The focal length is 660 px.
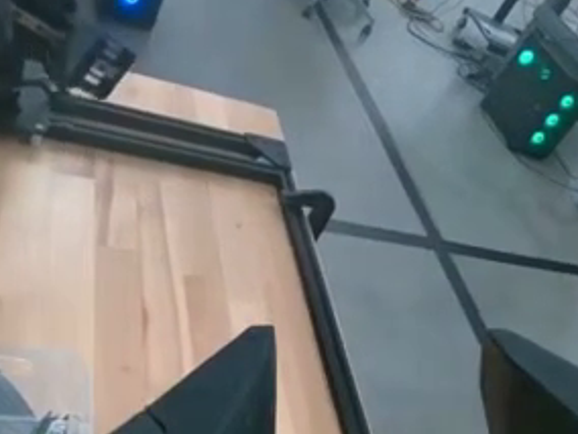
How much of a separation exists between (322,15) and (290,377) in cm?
361.4

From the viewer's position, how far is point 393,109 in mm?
3441

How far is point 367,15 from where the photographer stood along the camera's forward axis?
4.118 m

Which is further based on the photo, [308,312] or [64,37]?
[308,312]

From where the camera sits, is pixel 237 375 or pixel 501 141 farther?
pixel 501 141

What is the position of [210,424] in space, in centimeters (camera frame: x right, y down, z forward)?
(-0.9, 2.3, 7.2)

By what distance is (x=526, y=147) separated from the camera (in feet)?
12.051

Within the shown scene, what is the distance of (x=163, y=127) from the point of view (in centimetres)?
87.9

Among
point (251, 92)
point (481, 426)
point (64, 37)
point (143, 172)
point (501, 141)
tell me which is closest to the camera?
point (64, 37)

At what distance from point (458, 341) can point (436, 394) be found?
29.6cm

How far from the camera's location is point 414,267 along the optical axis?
248.3cm

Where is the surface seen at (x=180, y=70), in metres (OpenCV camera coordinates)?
(-0.466, -0.625, 2.851)

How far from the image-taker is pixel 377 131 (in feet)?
10.485

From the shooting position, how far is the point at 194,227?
0.783 meters

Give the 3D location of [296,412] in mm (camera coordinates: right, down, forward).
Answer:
(7, 195, 644)

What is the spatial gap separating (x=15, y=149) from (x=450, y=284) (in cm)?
201.4

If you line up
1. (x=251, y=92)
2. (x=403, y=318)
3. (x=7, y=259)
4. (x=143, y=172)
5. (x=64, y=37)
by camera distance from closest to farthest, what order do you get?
1. (x=64, y=37)
2. (x=7, y=259)
3. (x=143, y=172)
4. (x=403, y=318)
5. (x=251, y=92)

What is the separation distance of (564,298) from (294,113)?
144.8cm

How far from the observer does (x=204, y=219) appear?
2.638ft

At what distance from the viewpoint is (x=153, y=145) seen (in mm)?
844

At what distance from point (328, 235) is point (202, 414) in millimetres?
2337

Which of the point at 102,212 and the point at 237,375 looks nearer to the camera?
the point at 237,375

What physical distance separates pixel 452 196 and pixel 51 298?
102.65 inches
